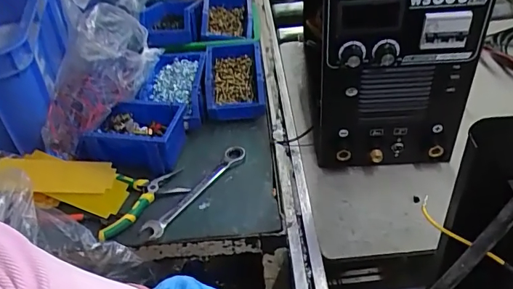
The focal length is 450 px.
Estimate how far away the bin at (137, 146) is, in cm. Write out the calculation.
Edges: (81, 139), (185, 139)
Real span across the line of sight ≈ 16.8 cm
Span in the image = 185 - 81 = 104 px
Distance = focal length * real span / span in the image = 450 * 16.8 / 104 = 72.7 cm
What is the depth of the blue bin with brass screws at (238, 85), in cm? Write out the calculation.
Edges: (235, 44), (235, 120)
Real span across the line of sight ≈ 14.1 cm
Span in the image = 120 - 44 = 76 px
Distance = focal length * real span / span in the image = 450 * 14.1 / 76 = 83.5 cm
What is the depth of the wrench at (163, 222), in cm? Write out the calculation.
Edges: (142, 239), (242, 147)
Real span across the line of sight ≈ 20.2 cm
Span in the image = sqrt((242 - 142)^2 + (239 - 147)^2) = 136 px
Distance = focal length * real span / span in the image = 450 * 20.2 / 136 = 66.8 cm
